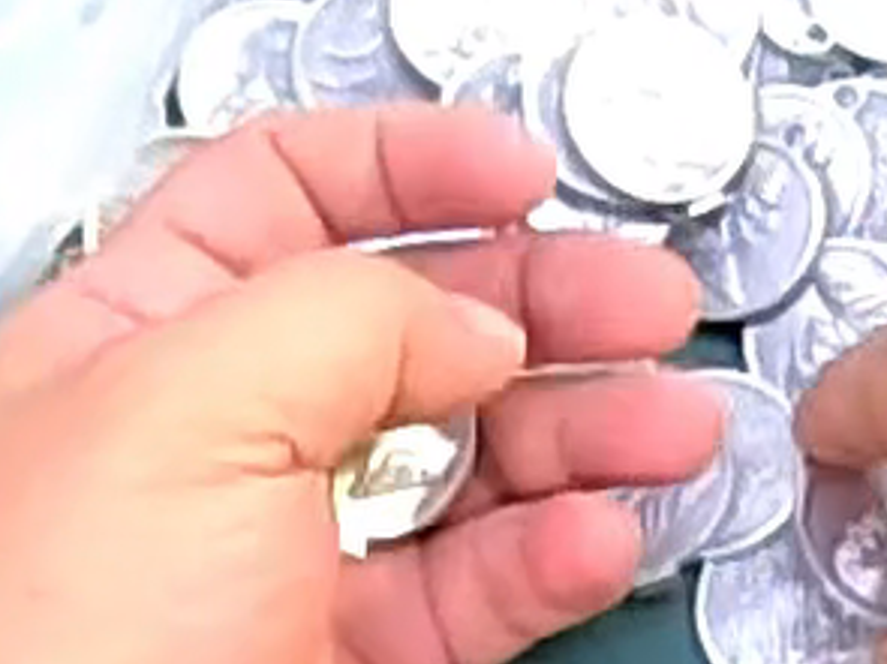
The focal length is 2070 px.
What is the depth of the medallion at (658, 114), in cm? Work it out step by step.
Edges: (658, 15), (658, 208)
True size ≈ 2.9 cm
Apparent size = 208 − 15 = 193 px
Depth = focal length × true size / apparent size = 2070 × 2.9 / 193 = 31.1 cm
